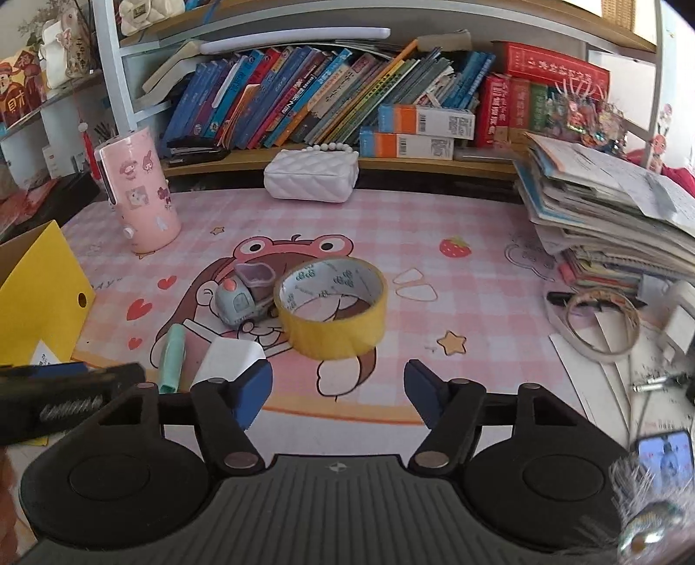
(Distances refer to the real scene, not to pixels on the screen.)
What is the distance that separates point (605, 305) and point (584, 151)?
0.643ft

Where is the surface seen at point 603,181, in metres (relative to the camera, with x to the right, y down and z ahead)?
(0.256, -0.103, 0.219)

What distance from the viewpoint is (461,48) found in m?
0.41

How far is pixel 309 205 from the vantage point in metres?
0.44

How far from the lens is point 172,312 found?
303 mm

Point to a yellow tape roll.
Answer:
[332, 311]

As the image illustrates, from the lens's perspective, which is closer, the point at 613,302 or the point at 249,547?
the point at 249,547

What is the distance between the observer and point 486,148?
0.46 meters

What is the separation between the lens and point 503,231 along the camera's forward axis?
373 mm

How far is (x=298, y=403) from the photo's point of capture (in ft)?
0.74

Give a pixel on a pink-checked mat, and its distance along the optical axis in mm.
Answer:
(434,217), 403 mm

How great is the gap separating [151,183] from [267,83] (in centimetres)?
27.6

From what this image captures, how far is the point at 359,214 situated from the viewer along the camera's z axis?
1.363 ft

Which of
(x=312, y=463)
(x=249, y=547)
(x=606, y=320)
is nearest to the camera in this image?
(x=249, y=547)

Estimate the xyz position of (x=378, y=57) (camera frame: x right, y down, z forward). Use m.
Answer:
(0.069, -0.373, 0.422)

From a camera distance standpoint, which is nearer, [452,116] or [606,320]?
[606,320]

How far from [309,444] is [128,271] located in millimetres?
331

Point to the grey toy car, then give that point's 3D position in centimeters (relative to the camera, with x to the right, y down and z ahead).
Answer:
(241,299), at (-7.9, 0.9, 26.2)

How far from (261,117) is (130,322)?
41.4 centimetres

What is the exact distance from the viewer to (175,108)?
20.35 inches
